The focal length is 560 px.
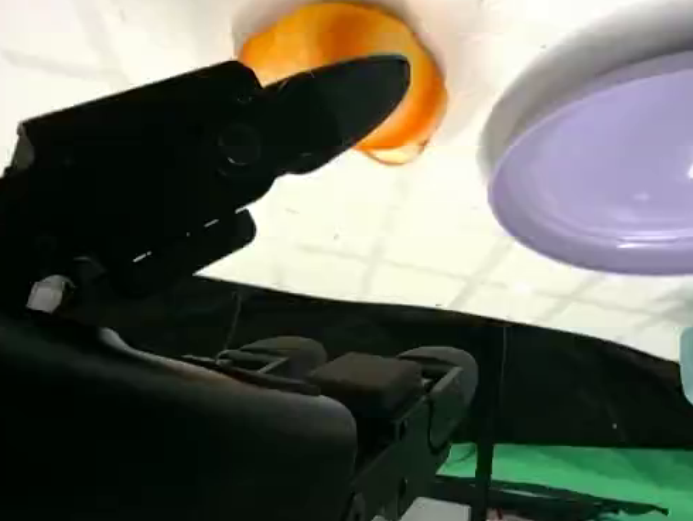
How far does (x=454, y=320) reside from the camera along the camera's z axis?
86.2 cm

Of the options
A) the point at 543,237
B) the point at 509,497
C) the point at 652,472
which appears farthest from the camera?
the point at 509,497

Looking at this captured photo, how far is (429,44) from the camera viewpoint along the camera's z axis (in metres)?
0.262

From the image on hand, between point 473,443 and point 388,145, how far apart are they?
665 millimetres

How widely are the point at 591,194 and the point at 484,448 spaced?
55.7 cm

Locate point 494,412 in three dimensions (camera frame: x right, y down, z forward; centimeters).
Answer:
(22.6, 23.3, 83.1)

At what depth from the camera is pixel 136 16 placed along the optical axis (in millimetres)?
280

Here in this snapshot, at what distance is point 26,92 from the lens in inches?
13.77

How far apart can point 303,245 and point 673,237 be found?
279 millimetres

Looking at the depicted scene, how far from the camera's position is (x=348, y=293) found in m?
0.559

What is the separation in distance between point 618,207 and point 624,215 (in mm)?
10

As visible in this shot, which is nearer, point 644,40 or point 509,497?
point 644,40

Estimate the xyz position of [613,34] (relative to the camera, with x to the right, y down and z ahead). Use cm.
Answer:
(11.5, -9.7, 23.7)

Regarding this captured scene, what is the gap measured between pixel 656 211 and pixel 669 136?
6.8cm

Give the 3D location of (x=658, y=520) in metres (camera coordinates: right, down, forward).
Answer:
(0.693, 0.578, 1.169)

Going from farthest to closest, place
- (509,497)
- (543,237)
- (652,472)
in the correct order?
(509,497) → (652,472) → (543,237)

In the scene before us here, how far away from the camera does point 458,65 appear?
0.270m

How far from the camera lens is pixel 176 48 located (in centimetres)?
29.5

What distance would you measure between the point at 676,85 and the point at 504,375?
26.90 inches

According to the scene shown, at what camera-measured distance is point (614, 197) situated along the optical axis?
331 mm

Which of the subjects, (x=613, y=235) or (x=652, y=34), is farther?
(x=613, y=235)

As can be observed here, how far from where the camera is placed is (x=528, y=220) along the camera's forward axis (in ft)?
1.131

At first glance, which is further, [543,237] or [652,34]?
[543,237]
